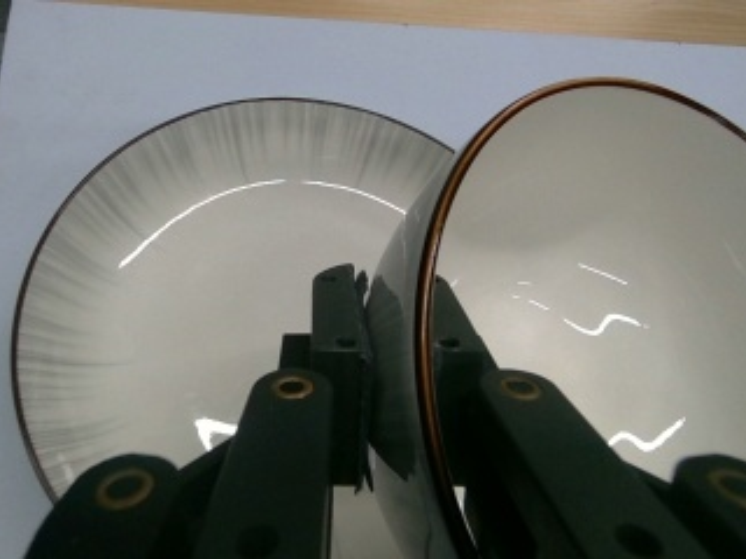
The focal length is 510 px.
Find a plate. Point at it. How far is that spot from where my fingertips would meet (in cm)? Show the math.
Where the fingertips would meet: at (367, 313), depth ≈ 11.4 cm
Plate: at (259, 192), depth ≈ 20.4 cm
Forward = object depth − fingertip depth = 20.4 − 11.4 = 9.0 cm
Right of the fingertips ≈ -3.5 cm
Down from the fingertips ≈ -4.3 cm
Distance = √(forward² + right² + down²) = √(9.0² + (-3.5)² + (-4.3)²) = 10.6 cm
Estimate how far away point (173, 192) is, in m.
0.188
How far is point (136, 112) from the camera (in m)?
0.223
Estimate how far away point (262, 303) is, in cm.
18.8
